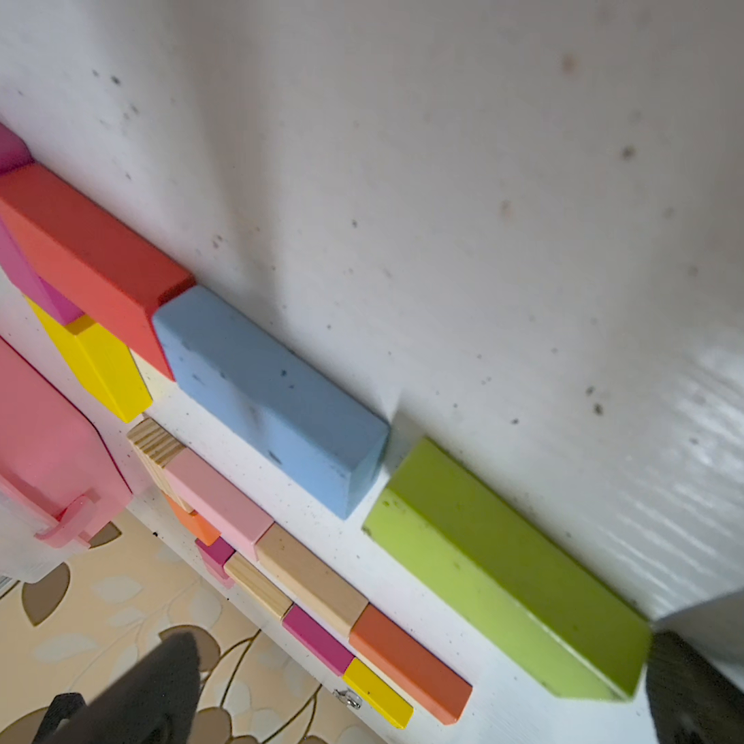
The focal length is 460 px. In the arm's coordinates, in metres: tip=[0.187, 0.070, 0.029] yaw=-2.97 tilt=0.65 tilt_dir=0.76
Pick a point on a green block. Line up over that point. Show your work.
Green block: pixel (484, 559)
Spot straight below the gripper: (454, 603)
Offset right in the picture ≈ 0.004 m
Offset up in the picture ≈ 0.020 m
Picture right, in the arm's axes = (cos(yaw), sin(yaw)) = (cos(-2.97), sin(-2.97)) = (-0.985, -0.171)
Picture up, in the arm's axes = (-sin(yaw), cos(yaw)) = (0.171, -0.985)
Move = offset right * picture right + offset up * picture up = 0.004 * (-0.985, -0.171) + 0.020 * (0.171, -0.985) = (-0.001, -0.020) m
Target = tip + move = (0.187, 0.070) + (-0.001, -0.020) = (0.186, 0.050) m
Distance to move = sqrt((-0.001)^2 + (-0.020)^2) = 0.02002 m
Already lined up (within 0.02 m)? 0.02002 >= 0.02, so no
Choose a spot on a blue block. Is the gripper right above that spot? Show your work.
Blue block: pixel (239, 372)
Spot straight below the gripper: (454, 603)
Offset right in the picture ≈ -0.058 m
Offset up in the picture ≈ 0.034 m
Picture right, in the arm's axes = (cos(yaw), sin(yaw)) = (cos(-2.97), sin(-2.97)) = (-0.985, -0.171)
Picture up, in the arm's axes = (-sin(yaw), cos(yaw)) = (0.171, -0.985)
Move = offset right * picture right + offset up * picture up = -0.058 * (-0.985, -0.171) + 0.034 * (0.171, -0.985) = (0.063, -0.024) m
Target = tip + move = (0.187, 0.070) + (0.063, -0.024) = (0.250, 0.046) m
Distance to move = sqrt(0.063^2 + (-0.024)^2) = 0.067 m
Lined up (within 0.02 m)? 0.067 >= 0.02, so no
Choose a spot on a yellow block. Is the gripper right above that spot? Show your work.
Yellow block: pixel (371, 687)
Spot straight below the gripper: (454, 603)
Offset right in the picture ≈ -0.063 m
Offset up in the picture ≈ -0.278 m
Picture right, in the arm's axes = (cos(yaw), sin(yaw)) = (cos(-2.97), sin(-2.97)) = (-0.985, -0.171)
Picture up, in the arm's axes = (-sin(yaw), cos(yaw)) = (0.171, -0.985)
Move = offset right * picture right + offset up * picture up = -0.063 * (-0.985, -0.171) + (-0.278) * (0.171, -0.985) = (0.015, 0.285) m
Target = tip + move = (0.187, 0.070) + (0.015, 0.285) = (0.202, 0.355) m
Distance to move = sqrt(0.015^2 + 0.285^2) = 0.285 m
Lined up (within 0.02 m)? 0.285 >= 0.02, so no
